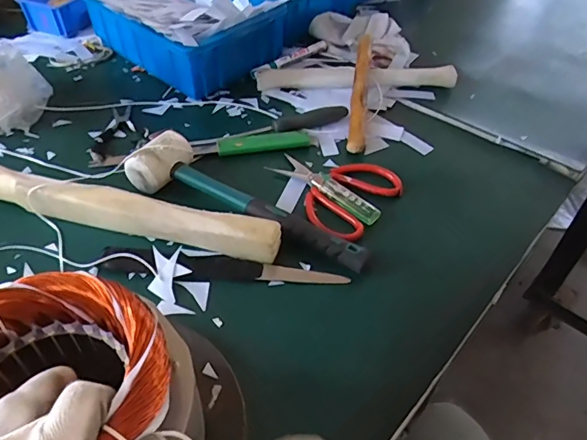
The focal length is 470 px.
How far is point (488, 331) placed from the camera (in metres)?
1.192

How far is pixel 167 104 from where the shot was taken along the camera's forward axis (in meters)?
0.659

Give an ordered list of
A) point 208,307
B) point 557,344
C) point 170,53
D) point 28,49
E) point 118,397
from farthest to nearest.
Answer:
point 557,344 → point 28,49 → point 170,53 → point 208,307 → point 118,397

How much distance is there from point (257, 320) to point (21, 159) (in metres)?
0.359

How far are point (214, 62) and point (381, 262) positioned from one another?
14.46 inches

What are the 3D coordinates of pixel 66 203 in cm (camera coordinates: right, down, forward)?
(-23.0, -1.6, 47.7)

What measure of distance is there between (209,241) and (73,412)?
26.7 centimetres

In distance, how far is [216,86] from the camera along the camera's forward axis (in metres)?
0.676

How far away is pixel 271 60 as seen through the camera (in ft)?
2.367

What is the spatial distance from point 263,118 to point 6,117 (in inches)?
12.70

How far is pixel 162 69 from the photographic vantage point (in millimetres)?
673

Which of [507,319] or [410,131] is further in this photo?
[507,319]

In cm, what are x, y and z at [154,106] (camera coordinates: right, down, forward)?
(-19.3, -15.8, 65.5)

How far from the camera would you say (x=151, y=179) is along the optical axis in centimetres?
50.7

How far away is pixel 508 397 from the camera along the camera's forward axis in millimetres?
1143

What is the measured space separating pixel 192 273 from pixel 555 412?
1.056m

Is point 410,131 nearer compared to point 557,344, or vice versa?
point 410,131

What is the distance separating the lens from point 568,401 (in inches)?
44.01

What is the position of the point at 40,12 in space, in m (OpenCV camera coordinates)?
(-0.413, -0.339, 0.769)

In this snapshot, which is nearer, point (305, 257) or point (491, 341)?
point (305, 257)

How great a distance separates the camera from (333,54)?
0.748 metres

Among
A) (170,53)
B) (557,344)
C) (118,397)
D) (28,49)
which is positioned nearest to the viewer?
(118,397)

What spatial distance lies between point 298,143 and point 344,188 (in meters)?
0.098
